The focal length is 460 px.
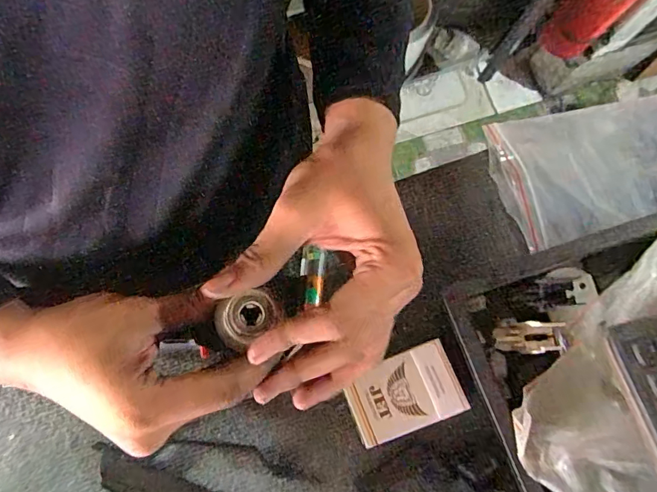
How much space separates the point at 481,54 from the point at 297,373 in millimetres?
1584

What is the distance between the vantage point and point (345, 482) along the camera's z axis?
0.374 metres

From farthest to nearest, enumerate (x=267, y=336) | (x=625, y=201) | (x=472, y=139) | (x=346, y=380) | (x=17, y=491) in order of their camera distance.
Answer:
(x=472, y=139) > (x=625, y=201) > (x=17, y=491) > (x=346, y=380) > (x=267, y=336)

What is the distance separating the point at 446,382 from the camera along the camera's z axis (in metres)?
0.380

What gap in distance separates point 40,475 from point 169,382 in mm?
225

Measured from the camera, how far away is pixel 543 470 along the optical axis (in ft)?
1.080

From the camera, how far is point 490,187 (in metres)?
0.458

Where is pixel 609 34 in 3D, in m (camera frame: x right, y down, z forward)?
(0.740, -0.567, 1.371)

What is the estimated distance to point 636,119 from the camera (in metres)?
0.488

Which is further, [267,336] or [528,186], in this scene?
[528,186]

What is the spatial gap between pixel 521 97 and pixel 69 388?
179.6 centimetres

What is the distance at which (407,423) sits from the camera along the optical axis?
36.8cm

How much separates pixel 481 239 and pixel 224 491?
0.321m

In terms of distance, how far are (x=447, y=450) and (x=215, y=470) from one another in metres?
0.188

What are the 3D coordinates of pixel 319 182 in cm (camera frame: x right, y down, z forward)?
(-0.6, -3.5, 26.3)

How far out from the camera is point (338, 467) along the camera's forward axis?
1.238 ft

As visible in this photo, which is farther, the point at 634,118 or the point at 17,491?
the point at 634,118

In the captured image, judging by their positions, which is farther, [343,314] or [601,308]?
[601,308]

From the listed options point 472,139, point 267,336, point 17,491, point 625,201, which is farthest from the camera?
point 472,139

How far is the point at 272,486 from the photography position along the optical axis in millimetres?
368

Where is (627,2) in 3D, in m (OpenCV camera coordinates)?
(0.723, -0.598, 1.266)

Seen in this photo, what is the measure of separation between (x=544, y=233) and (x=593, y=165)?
93 mm

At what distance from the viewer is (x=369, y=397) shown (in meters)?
0.372
